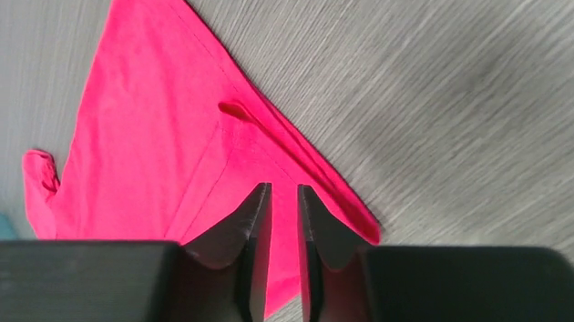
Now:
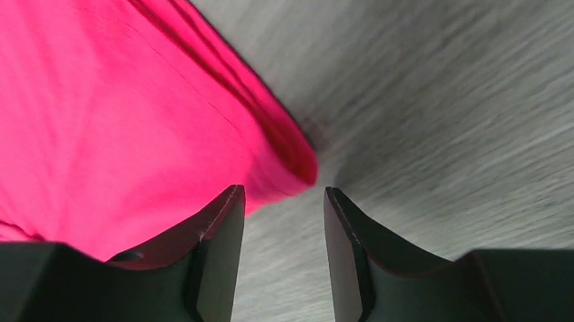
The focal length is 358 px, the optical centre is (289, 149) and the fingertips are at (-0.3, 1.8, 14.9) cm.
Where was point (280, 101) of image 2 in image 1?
[353, 189]
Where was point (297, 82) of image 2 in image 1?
[365, 177]
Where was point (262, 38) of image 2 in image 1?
[341, 149]
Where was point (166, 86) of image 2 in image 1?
[270, 178]
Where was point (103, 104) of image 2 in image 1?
[219, 192]
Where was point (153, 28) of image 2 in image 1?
[269, 141]
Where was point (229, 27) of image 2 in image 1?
[321, 144]
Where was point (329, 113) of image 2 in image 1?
[386, 197]
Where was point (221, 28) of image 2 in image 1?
[316, 144]
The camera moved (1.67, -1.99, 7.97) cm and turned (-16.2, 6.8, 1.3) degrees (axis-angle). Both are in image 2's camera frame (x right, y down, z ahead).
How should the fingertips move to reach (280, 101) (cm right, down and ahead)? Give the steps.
Match in image 1: (353, 189)
Lens distortion: small
With the camera's turn undone = (353, 189) rotated by (16.2, -6.8, -1.3) degrees = (310, 86)
Shift in x = 310 - 280 = 30 px
Pixels from centre = 310 - 289 = 21 px
Depth = (focal length * move right - pixels from centre * move ahead) / shift = (358 * 1.67 - 21 * 7.97) / 30 = (597.86 - 167.37) / 30 = 430.49 / 30 = 14.3 cm
Right of the camera = (x - centre x) * depth / focal length = (280 - 289) * 14.3 / 358 = -0.4 cm
Down from the camera = (y - centre y) * depth / focal length = (101 - 149) * 14.3 / 358 = -1.9 cm
Offset = (right, down, depth) - fingertips = (-0.4, -1.9, 14.3) - (-0.3, 1.8, 14.9) = (-0.1, -3.7, -0.6) cm
Is that point where the fingertips would close? no
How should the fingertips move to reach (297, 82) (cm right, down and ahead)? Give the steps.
Match in image 1: (365, 177)
Lens distortion: small
With the camera's turn undone = (365, 177) rotated by (16.2, -6.8, -1.3) degrees = (322, 74)
Shift in x = 322 - 297 = 25 px
Pixels from centre = 322 - 289 = 33 px
Depth = (focal length * move right - pixels from centre * move ahead) / shift = (358 * 1.67 - 33 * 7.97) / 25 = (597.86 - 263.01) / 25 = 334.85 / 25 = 13.4 cm
Right of the camera = (x - centre x) * depth / focal length = (297 - 289) * 13.4 / 358 = 0.3 cm
Down from the camera = (y - centre y) * depth / focal length = (82 - 149) * 13.4 / 358 = -2.5 cm
Offset = (right, down, depth) - fingertips = (0.3, -2.5, 13.4) - (-0.3, 1.8, 14.9) = (0.6, -4.3, -1.5) cm
Is that point where the fingertips would close? no
